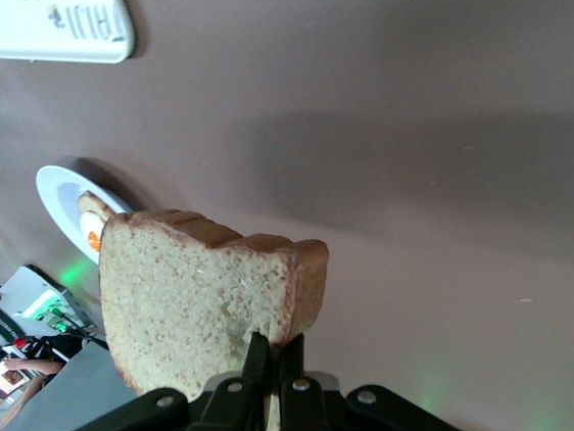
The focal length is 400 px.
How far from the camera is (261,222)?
0.425 meters

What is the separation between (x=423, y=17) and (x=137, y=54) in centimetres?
25.8

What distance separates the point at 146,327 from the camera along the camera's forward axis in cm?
19.8

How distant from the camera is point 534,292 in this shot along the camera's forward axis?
1.004 feet

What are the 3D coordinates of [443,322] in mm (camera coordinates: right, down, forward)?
(153, 104, 381)

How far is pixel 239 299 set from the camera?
0.505ft

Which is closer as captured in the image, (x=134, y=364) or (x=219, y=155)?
(x=134, y=364)

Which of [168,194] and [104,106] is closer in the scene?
[104,106]

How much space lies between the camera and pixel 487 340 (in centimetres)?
36.6

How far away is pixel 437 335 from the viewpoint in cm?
39.8

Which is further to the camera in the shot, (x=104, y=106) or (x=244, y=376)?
(x=104, y=106)

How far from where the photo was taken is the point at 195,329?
174 millimetres

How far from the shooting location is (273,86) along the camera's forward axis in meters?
0.309

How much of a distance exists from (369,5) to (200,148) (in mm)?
221

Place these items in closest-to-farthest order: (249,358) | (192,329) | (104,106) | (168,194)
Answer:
(249,358) < (192,329) < (104,106) < (168,194)

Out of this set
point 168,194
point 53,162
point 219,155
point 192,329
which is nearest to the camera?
point 192,329

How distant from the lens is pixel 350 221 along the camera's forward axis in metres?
0.359

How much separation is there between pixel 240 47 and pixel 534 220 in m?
0.250

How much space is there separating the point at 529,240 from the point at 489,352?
0.494ft

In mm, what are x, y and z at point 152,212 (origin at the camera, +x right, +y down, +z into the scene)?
(-64, -1, 193)

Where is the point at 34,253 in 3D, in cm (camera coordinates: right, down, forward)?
(-57.8, 8.8, 92.5)

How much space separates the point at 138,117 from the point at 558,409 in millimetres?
515

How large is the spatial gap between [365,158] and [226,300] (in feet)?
0.622
